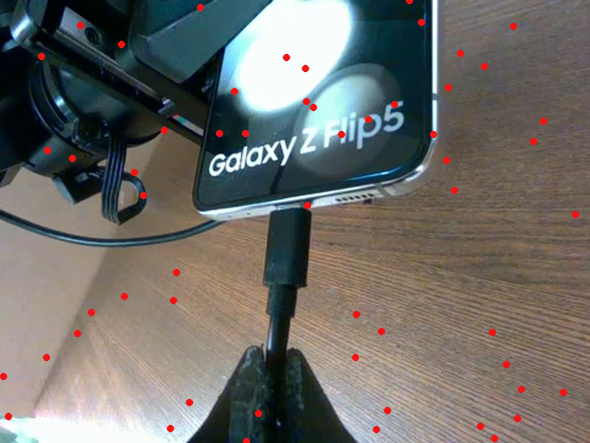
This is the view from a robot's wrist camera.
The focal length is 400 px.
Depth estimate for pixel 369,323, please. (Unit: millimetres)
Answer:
243 mm.
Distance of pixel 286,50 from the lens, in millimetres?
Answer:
114 mm.
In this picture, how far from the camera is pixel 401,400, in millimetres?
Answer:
209 mm.
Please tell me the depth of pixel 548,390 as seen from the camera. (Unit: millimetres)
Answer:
166 mm.
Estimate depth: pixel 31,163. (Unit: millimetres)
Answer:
207 mm.
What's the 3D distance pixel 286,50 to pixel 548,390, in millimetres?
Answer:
168 mm.
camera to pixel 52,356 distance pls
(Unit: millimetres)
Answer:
666 mm.
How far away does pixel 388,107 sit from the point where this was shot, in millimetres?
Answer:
87 mm.
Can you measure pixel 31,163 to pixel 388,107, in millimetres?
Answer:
201 mm.
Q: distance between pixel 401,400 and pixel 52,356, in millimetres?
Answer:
672 mm.
